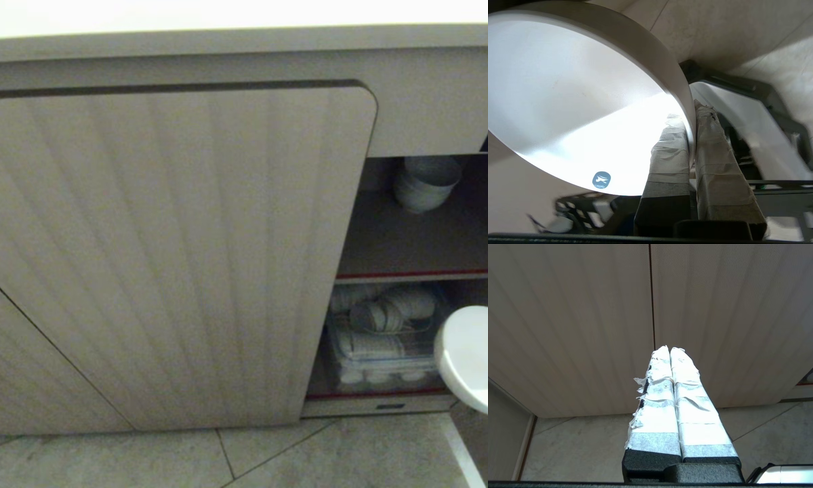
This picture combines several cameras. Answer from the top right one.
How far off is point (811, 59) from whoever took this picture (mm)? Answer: That's 595 millimetres.
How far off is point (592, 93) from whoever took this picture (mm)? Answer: That's 143 millimetres.
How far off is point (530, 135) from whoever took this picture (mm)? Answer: That's 148 millimetres.
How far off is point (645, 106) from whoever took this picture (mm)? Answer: That's 140 millimetres.
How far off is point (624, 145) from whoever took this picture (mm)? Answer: That's 160 millimetres.
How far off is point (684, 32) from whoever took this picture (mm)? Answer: That's 696 millimetres.
